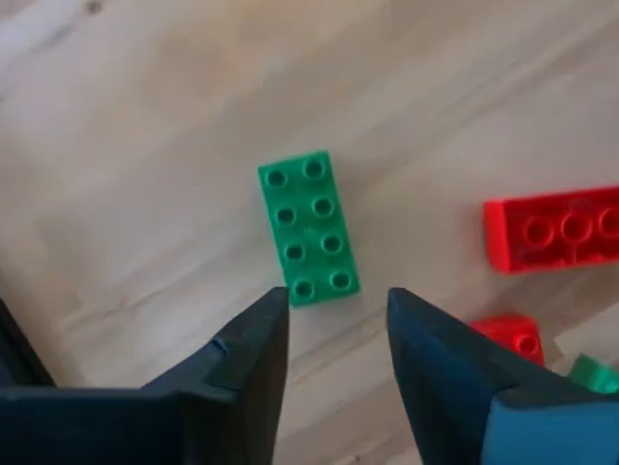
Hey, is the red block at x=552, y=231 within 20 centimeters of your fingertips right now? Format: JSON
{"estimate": true}
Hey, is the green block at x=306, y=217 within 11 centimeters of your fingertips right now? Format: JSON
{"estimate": true}
